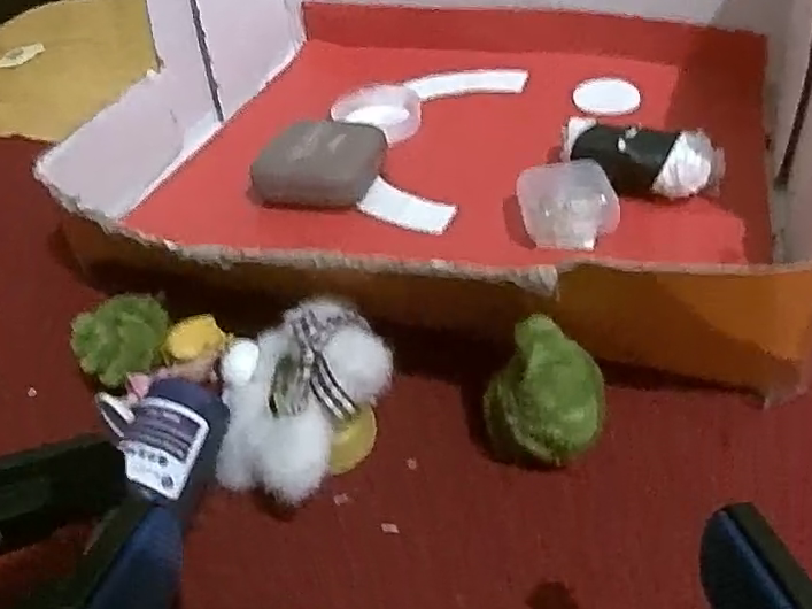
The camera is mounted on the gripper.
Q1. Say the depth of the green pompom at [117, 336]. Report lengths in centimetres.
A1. 21.0 centimetres.

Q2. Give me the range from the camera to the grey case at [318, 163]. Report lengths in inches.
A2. It's 10.5 inches away.

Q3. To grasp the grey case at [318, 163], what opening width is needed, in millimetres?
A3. It's about 51 millimetres across.

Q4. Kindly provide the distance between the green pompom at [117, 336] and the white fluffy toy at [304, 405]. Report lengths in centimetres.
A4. About 8.1 centimetres apart.

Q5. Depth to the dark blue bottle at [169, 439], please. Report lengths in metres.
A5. Approximately 0.177 metres.

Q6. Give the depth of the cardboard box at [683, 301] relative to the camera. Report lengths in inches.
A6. It's about 6.6 inches away.

